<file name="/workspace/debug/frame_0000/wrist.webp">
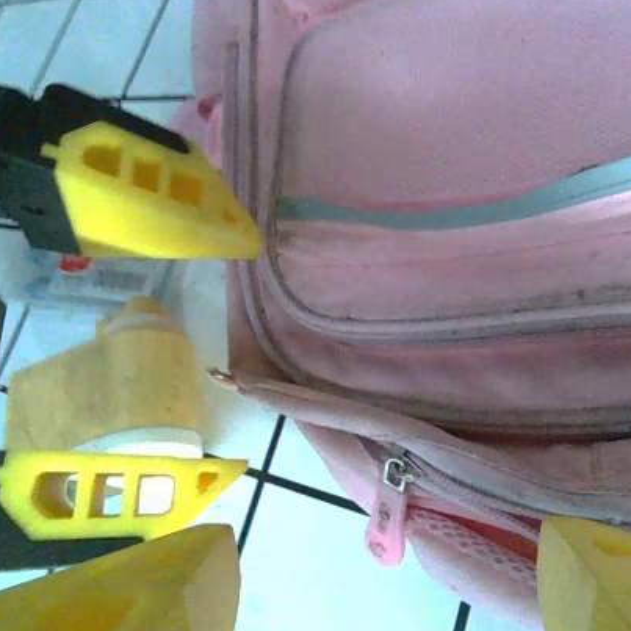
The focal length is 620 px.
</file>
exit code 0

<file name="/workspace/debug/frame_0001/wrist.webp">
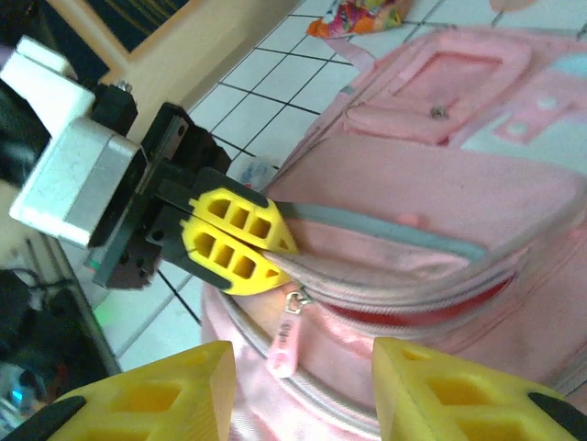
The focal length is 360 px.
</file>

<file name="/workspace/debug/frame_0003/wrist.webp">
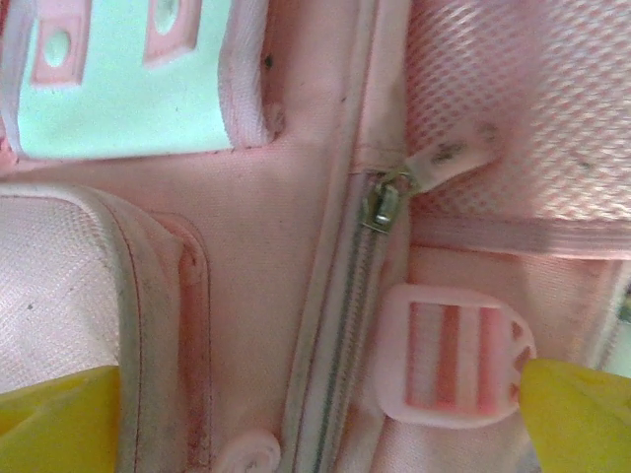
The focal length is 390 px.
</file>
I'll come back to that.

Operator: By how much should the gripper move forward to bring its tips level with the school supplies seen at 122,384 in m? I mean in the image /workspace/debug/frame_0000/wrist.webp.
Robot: 0.154 m
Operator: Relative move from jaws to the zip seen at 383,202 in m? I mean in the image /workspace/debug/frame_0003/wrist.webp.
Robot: Right: 0.014 m; up: 0.039 m; forward: 0.019 m
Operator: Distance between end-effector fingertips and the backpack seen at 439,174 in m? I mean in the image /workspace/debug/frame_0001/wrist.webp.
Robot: 0.174 m
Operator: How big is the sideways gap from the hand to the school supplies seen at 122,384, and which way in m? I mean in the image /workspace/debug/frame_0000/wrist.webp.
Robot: Left: 0.107 m
